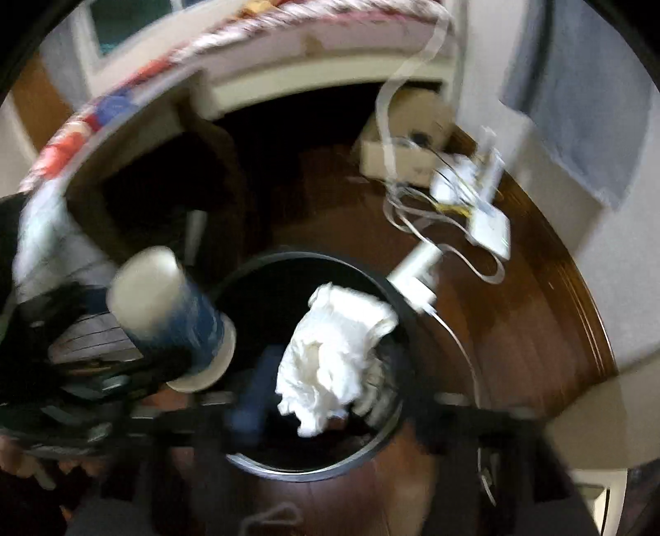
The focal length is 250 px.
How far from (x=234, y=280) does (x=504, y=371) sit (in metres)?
0.492

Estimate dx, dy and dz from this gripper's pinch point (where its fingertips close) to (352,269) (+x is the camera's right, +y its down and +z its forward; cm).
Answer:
(1.9, -5.2, 13.0)

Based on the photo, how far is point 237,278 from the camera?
274 mm

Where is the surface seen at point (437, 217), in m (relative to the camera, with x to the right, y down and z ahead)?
(0.262, -0.167, 0.573)

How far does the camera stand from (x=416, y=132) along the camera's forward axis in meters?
0.694

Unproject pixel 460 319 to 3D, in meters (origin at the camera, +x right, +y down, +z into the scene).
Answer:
(0.254, 0.068, 0.455)

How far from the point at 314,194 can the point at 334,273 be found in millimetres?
464

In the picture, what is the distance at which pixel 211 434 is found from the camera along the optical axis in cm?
6.6

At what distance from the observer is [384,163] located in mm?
613

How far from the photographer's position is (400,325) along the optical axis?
223mm

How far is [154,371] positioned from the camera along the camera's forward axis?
3.75 inches

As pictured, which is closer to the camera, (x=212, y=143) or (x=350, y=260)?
(x=350, y=260)

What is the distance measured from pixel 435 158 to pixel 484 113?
270mm

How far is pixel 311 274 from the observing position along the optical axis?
0.994 ft

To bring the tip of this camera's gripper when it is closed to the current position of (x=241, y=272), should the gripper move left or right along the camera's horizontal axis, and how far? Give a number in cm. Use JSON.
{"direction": "left", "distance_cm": 10.4}

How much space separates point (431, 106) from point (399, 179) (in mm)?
328

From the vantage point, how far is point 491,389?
378 millimetres

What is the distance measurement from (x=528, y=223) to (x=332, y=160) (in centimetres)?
62.2

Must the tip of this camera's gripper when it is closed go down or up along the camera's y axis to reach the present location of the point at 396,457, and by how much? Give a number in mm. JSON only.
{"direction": "down", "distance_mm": 258}

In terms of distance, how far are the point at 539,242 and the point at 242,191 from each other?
0.795 metres

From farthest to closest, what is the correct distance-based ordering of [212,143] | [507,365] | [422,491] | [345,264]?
1. [212,143]
2. [507,365]
3. [422,491]
4. [345,264]

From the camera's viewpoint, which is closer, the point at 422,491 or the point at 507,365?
the point at 422,491

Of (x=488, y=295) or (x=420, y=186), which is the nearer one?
(x=488, y=295)

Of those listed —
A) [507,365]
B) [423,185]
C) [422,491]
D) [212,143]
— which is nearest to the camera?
[422,491]

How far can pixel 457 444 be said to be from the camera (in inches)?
2.36

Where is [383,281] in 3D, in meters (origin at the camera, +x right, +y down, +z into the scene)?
(0.050, -0.004, 0.245)

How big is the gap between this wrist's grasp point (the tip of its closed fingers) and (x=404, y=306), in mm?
122
